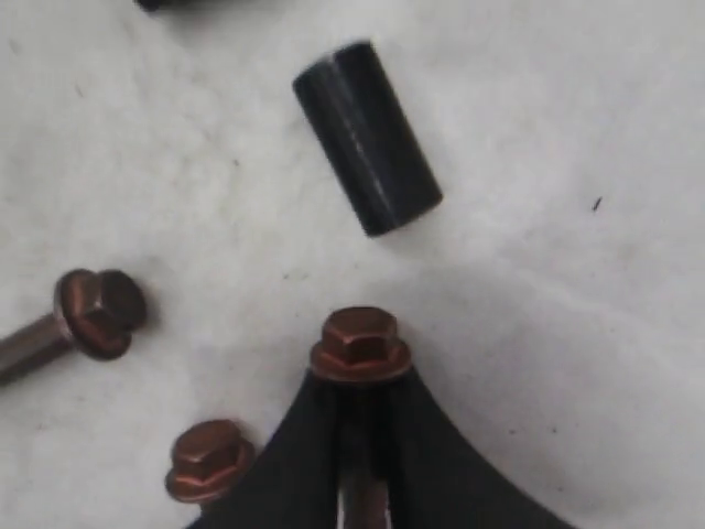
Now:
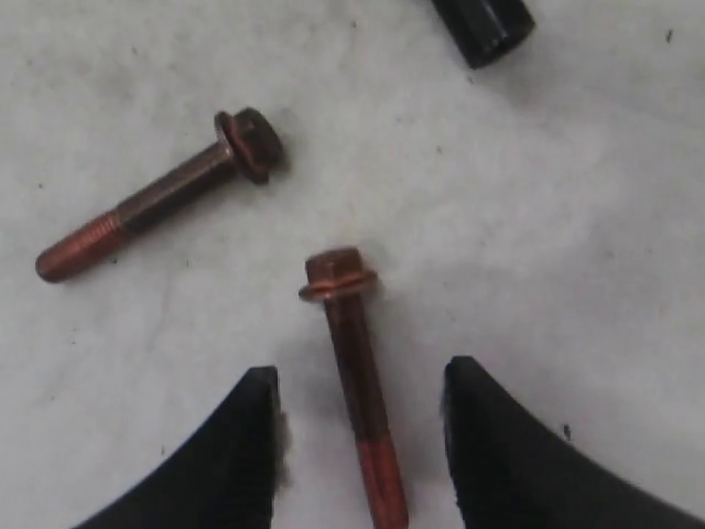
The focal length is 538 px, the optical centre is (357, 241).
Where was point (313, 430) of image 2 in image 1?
out of view
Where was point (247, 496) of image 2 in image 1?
on the gripper
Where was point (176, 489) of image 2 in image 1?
on the gripper
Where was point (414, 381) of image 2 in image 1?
out of view
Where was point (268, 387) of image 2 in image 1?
on the gripper
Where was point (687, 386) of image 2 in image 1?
out of view
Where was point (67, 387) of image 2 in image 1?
out of view
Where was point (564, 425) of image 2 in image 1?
out of view
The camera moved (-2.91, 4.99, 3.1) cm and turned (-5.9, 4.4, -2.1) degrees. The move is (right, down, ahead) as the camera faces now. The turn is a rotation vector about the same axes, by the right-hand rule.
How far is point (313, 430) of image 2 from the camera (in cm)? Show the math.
Same point in image 1: out of view, so can't triangulate
Estimated depth ≈ 14.6 cm
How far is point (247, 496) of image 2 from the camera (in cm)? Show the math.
Same point in image 1: it moves with the camera, so can't triangulate
Estimated depth ≈ 8.6 cm
